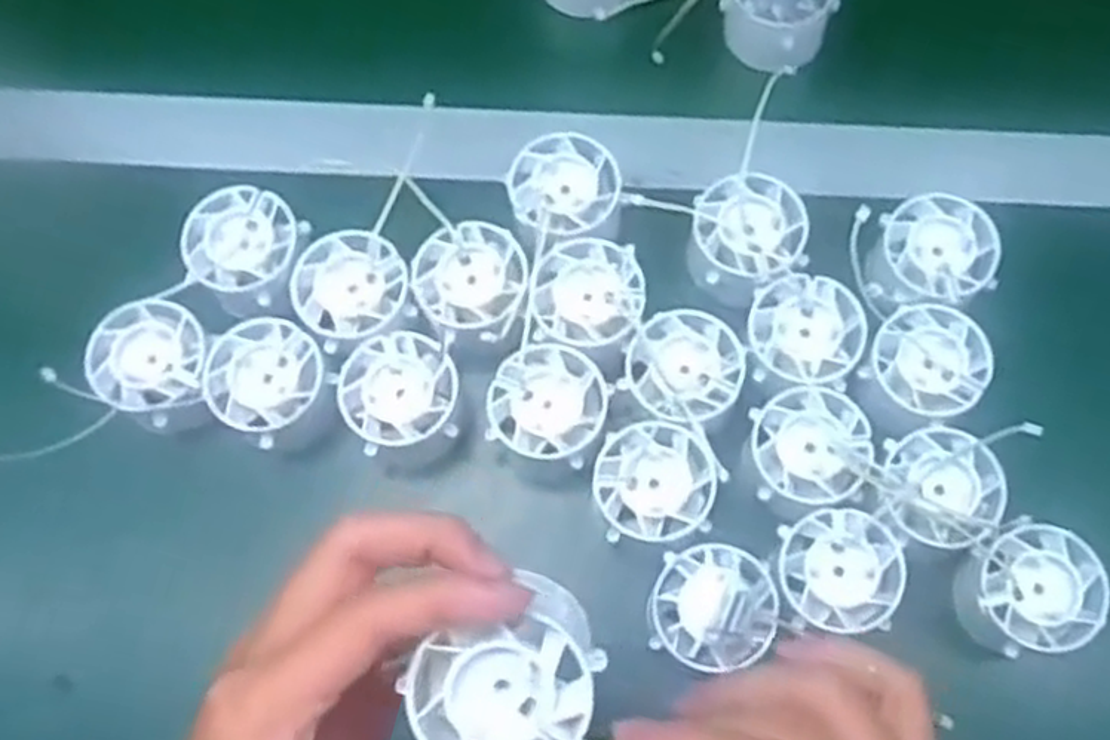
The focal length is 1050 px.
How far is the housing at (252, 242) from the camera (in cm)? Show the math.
Edge pixels: (244, 184), (244, 317)
True size ~ 5.8 cm
Size in the image = 317 - 184 = 133 px
Depth = focal length * true size / size in the image = 1050 * 5.8 / 133 = 45.8 cm
